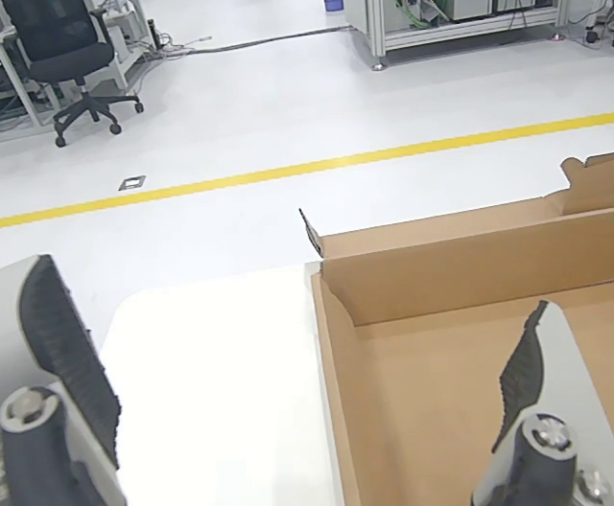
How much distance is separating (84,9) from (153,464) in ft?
10.754

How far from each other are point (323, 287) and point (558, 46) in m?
3.171

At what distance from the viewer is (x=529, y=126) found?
2.119m

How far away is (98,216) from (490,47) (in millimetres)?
2561

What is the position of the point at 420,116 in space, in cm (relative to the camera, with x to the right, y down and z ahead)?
(57.2, -68.7, 236.0)

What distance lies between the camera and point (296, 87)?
9.677 ft

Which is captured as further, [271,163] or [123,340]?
[271,163]

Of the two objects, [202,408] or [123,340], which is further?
[123,340]

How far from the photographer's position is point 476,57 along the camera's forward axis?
287.5 centimetres

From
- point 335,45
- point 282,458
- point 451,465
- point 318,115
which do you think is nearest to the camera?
point 451,465

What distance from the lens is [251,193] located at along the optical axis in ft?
6.652

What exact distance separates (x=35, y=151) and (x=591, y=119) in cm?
310.7

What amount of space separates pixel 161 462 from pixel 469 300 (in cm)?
28.7

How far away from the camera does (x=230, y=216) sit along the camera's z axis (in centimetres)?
191.4

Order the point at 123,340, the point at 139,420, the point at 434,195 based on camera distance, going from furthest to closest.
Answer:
the point at 434,195
the point at 123,340
the point at 139,420

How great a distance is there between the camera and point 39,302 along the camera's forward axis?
3.76 inches

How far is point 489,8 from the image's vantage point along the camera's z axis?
2899 millimetres

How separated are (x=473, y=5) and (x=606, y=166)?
287.6cm

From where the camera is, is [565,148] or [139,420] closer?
[139,420]

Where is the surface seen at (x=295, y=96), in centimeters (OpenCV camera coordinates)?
(-6.7, -94.9, 282.6)

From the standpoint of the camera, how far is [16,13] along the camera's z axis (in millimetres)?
2755

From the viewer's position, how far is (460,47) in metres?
3.043

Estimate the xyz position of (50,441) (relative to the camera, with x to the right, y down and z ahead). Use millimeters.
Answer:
(-43, 32, 73)
